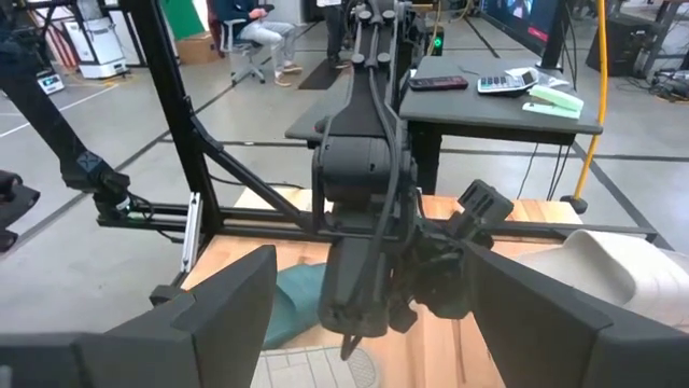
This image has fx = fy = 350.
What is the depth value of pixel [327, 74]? 4.80 m
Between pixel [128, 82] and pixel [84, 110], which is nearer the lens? pixel [84, 110]
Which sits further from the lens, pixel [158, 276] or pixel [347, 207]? pixel [158, 276]
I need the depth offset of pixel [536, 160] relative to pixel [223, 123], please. -0.94 m
